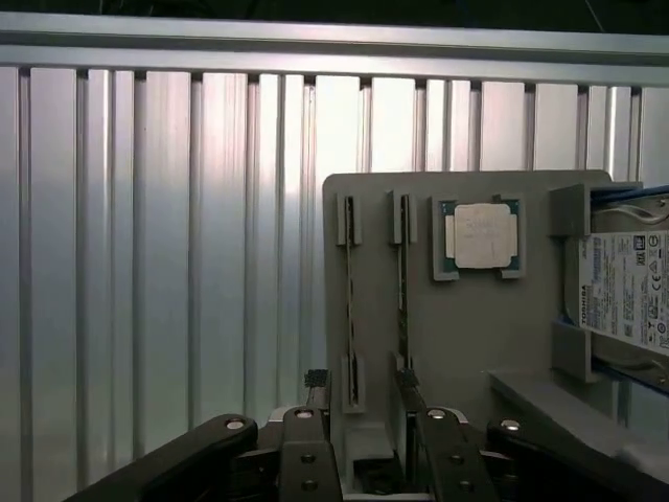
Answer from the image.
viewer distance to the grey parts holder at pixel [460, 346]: 29 centimeters
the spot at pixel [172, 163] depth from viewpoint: 29 centimeters
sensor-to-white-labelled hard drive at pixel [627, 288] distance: 22 centimeters
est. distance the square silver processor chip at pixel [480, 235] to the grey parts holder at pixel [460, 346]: 8 centimeters
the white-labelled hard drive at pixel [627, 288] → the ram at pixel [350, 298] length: 16 centimeters
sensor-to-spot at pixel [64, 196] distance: 28 centimeters
